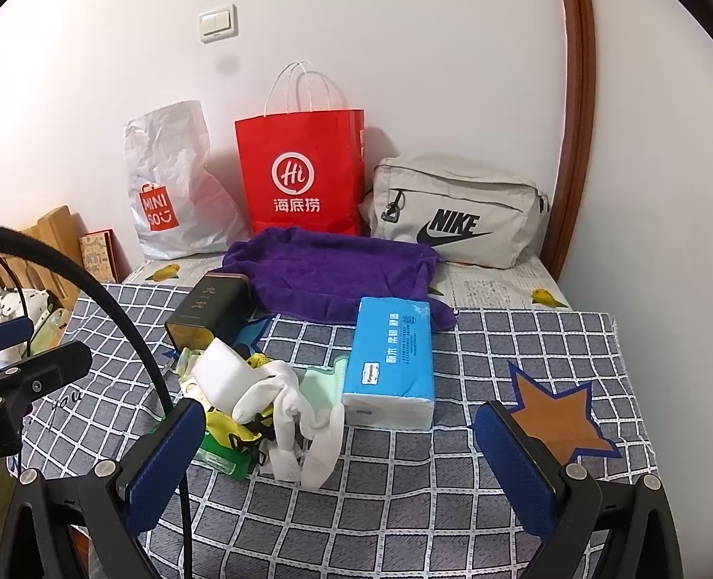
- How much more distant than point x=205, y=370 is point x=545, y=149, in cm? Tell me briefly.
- Around 31.5 cm deeper.
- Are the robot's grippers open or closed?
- Both grippers in view appear to be open.
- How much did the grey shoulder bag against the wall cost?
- Can't tell from the photo.
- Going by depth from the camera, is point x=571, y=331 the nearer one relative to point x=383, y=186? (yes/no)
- yes
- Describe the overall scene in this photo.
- Robot grippers reach over a table covered with a grey-and-white grid-patterned cloth, where a blue pack, a dark box and a pile of mixed items sit near a purple cloth. Behind them, three bags stand against a pale wall: a white plastic one, a red paper one and a light-coloured one with a sports logo.
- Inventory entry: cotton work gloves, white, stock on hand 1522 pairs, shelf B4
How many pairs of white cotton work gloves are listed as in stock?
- 1522 pairs
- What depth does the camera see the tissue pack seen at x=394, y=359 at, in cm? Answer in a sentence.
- That's 31.3 cm.
